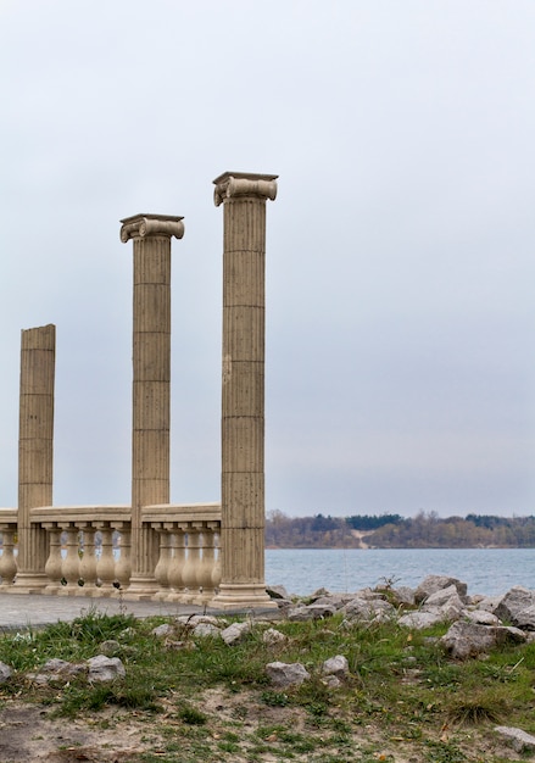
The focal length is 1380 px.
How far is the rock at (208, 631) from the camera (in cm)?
1232.8
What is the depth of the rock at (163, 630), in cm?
1243.0
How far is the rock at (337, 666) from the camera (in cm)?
1081.2
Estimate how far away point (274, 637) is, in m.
12.047
